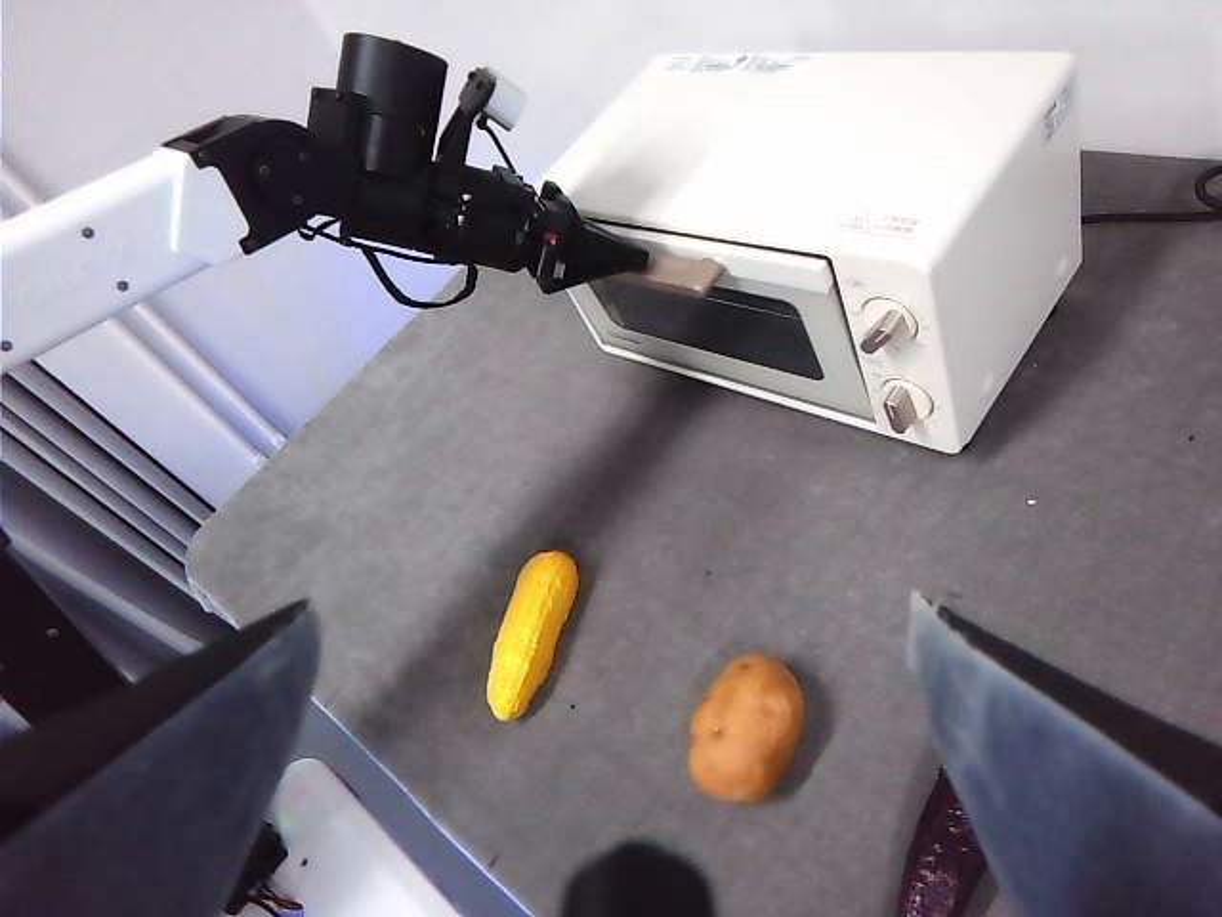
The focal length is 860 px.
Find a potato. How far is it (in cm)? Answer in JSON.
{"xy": [745, 734], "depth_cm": 50.6}
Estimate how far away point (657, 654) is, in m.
0.620
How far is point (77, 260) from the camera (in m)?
0.419
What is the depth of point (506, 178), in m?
0.553
